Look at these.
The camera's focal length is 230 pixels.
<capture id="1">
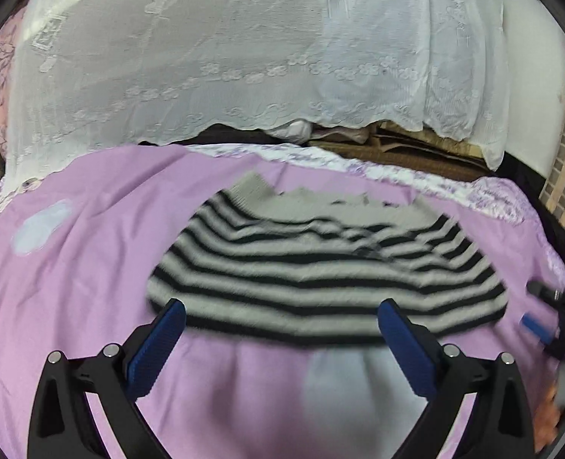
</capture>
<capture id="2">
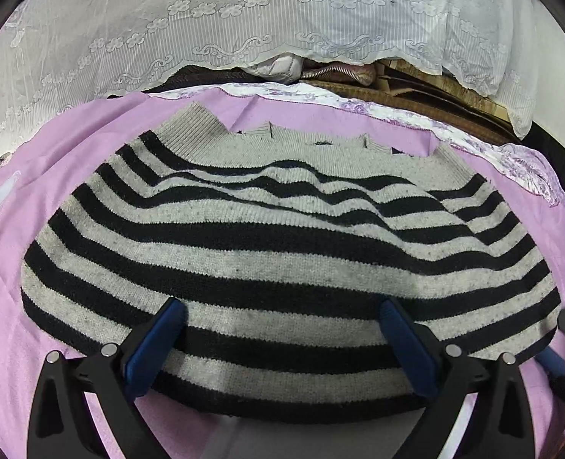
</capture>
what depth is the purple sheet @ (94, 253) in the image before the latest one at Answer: Roughly 8.7 inches
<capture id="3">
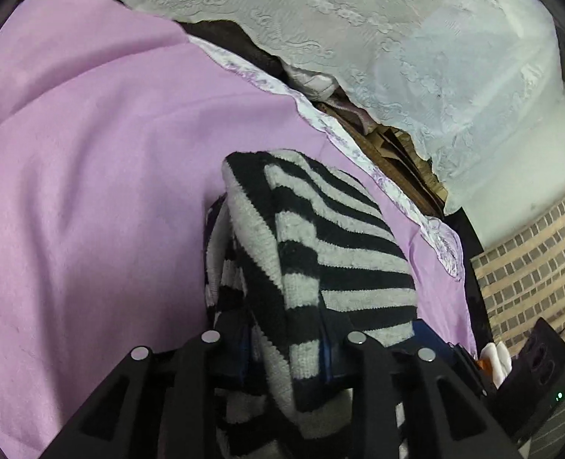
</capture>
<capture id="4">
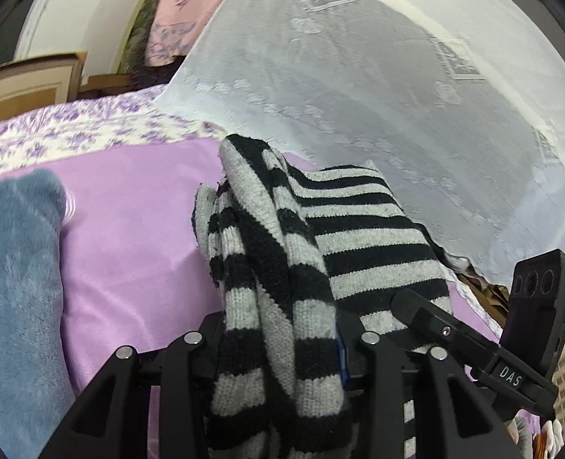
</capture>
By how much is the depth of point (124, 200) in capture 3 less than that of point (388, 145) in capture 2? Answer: 5.4 inches
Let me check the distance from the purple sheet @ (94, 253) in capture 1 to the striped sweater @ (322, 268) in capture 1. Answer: Roughly 10.8 inches
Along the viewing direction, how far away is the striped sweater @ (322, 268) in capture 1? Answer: Roughly 9.2 inches
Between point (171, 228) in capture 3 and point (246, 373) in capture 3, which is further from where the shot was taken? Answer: Point (171, 228) in capture 3
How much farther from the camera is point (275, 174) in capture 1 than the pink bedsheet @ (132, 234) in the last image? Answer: 7.7 inches
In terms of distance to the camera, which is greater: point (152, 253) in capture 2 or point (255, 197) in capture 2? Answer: Point (255, 197) in capture 2
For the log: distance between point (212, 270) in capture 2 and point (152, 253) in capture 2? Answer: Roughly 1.6 inches
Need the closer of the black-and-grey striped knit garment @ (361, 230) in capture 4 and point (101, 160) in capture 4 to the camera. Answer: The black-and-grey striped knit garment @ (361, 230) in capture 4
